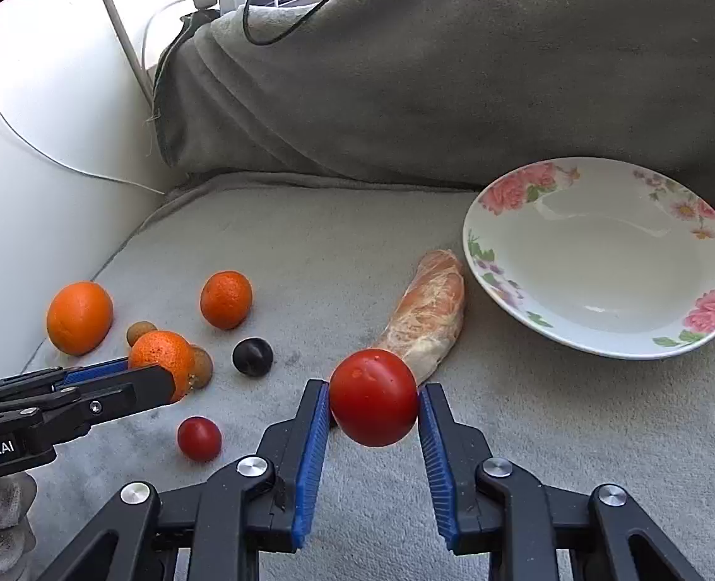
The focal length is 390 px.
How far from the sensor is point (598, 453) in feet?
0.450

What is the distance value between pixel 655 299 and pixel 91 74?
605 mm

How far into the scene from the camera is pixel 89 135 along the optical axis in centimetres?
37.7

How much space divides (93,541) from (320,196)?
1.138 ft

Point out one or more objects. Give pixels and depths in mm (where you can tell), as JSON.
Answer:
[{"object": "red tomato", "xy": [373, 383], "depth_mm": 114}, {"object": "plate", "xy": [601, 275], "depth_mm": 199}, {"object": "folded grey blanket", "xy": [493, 67], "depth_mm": 215}, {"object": "white wall", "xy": [20, 162]}]

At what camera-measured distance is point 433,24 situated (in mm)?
210

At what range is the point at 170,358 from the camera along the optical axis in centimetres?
16.1

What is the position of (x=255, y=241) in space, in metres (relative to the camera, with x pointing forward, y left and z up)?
(0.341, 0.092, 0.044)

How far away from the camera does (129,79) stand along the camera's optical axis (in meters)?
0.400

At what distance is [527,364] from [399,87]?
8.19 inches

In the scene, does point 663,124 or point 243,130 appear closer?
point 663,124

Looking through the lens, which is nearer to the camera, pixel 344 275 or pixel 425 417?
pixel 425 417

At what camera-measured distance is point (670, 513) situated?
0.336 feet

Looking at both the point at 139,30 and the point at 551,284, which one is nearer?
the point at 551,284

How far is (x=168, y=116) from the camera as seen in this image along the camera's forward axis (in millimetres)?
396

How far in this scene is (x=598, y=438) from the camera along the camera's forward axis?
14.2 centimetres

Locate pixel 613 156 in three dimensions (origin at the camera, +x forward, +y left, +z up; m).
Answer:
(0.230, -0.188, 0.100)

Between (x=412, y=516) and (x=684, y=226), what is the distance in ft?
0.779
